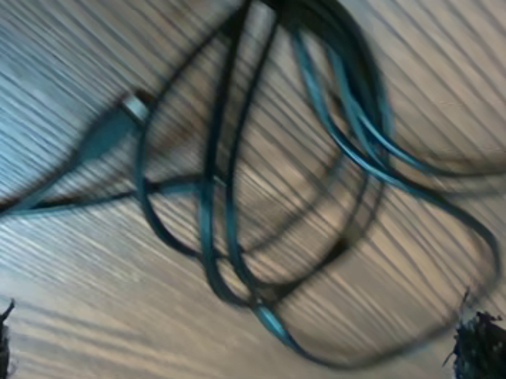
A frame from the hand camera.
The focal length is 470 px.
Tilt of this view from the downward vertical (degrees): 35
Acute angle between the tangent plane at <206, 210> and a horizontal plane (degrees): 1
